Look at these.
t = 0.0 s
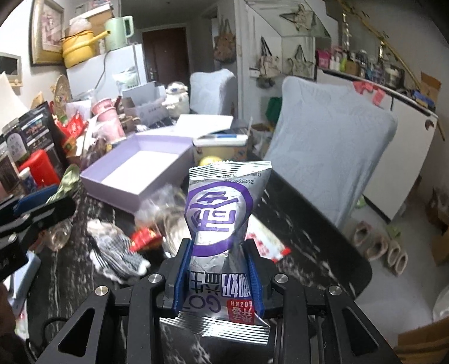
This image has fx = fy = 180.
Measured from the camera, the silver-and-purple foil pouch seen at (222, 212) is 9.8 centimetres away.
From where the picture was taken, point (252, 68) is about 179.7 centimetres away.
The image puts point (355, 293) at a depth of 17.1 centimetres.
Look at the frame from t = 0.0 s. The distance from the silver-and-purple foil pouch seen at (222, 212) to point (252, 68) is 218.4 centimetres.
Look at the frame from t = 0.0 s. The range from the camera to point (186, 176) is 40.2 centimetres.
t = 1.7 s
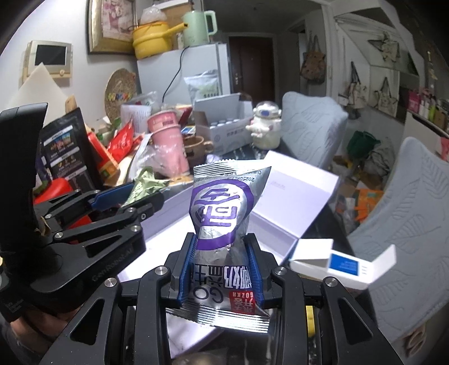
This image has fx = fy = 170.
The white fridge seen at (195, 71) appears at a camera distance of 74.6 centimetres.
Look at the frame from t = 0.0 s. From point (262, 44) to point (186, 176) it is 210.9 centimetres.
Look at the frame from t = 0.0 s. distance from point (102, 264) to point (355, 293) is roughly 36.4 centimetres
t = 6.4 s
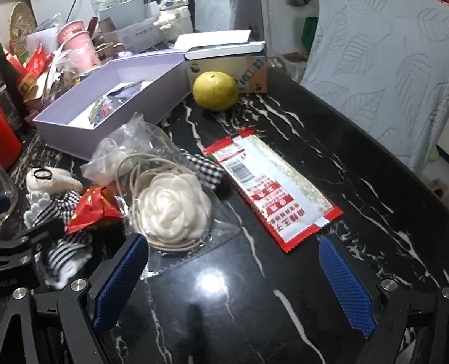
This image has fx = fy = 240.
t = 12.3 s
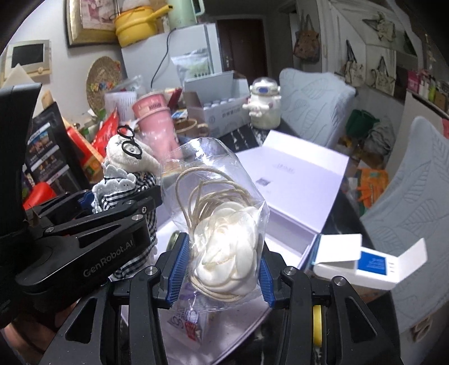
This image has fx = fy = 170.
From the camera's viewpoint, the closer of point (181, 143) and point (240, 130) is point (181, 143).
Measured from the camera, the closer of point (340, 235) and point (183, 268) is point (183, 268).
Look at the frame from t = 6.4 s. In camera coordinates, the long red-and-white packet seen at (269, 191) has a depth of 19.0 centimetres.
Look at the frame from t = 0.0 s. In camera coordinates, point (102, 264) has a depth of 19.6 centimetres.
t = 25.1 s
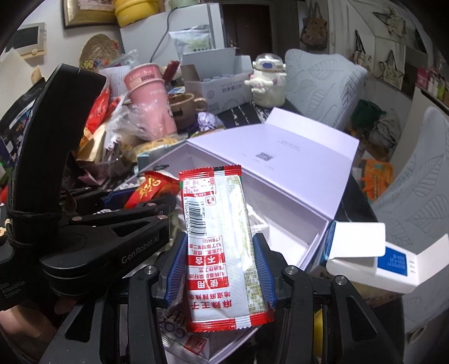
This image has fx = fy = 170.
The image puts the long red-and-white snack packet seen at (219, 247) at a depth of 11.3 centimetres.
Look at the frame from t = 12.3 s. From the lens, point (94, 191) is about 10.8 centimetres away.
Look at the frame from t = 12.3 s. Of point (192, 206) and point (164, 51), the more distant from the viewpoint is point (164, 51).
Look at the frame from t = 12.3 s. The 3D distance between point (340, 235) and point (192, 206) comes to 14.8 centimetres.
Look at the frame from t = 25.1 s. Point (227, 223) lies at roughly 12.4 centimetres from the camera.
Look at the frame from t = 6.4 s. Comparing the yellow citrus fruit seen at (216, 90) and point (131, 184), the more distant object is the yellow citrus fruit seen at (216, 90).
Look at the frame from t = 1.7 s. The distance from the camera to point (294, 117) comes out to 61.5 centimetres.
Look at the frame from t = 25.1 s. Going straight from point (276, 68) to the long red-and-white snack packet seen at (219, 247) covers 45.2 centimetres.
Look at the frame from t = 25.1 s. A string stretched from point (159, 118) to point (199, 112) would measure 13.7 centimetres.
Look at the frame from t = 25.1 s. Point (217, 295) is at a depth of 9.5 centimetres.
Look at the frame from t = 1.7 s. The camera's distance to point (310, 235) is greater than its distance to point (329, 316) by 24.1 centimetres.
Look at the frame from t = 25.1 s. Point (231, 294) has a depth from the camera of 9.6 centimetres.
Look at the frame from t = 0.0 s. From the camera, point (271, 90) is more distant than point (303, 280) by 186.6 centimetres.
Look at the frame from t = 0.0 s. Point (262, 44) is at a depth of 166.0 centimetres.
